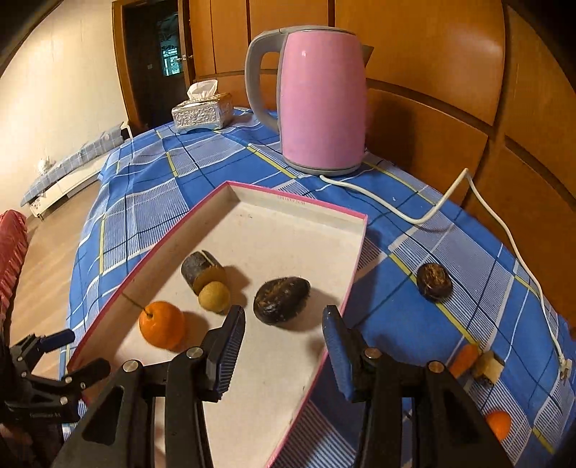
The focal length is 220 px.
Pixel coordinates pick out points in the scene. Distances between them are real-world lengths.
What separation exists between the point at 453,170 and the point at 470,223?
0.102 meters

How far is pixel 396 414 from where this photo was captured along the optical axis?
0.143 feet

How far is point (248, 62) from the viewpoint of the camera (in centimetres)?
25.0

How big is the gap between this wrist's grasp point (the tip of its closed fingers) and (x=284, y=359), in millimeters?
56

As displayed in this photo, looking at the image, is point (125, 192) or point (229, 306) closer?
point (229, 306)

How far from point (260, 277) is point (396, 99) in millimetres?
405

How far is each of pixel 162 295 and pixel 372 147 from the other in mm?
470

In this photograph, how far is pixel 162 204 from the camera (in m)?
0.311

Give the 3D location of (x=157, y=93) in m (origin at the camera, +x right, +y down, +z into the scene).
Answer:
(-2.041, -2.573, 2.454)

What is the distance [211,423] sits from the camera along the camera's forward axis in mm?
123

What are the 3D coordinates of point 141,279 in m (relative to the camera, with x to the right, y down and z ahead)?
(-0.146, 0.028, 0.191)

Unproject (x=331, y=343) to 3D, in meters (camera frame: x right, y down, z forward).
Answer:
(0.021, 0.041, 0.091)

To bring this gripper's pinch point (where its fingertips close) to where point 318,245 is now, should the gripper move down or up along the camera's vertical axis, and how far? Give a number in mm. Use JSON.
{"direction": "up", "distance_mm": 43}

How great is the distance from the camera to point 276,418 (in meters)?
0.127

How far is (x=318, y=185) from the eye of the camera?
1.029ft

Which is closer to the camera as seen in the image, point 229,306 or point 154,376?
point 154,376

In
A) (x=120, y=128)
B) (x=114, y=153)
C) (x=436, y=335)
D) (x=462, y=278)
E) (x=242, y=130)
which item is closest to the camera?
(x=436, y=335)

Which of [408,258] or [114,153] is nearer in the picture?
[408,258]

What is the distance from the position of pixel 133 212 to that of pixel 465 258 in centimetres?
50.4

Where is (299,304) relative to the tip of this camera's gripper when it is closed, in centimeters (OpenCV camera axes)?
(1.0, 0.2, 2.8)

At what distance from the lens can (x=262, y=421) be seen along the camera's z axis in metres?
0.126

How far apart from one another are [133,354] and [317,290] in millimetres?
187

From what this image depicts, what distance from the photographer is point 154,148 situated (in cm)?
50.0

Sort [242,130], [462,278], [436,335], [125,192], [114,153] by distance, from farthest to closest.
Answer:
[114,153] > [242,130] > [125,192] > [462,278] > [436,335]

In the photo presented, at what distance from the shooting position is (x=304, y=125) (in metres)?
0.287

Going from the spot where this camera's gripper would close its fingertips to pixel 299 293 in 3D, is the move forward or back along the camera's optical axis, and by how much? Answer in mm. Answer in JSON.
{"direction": "forward", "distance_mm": 29}

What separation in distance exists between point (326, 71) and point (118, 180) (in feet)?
1.544
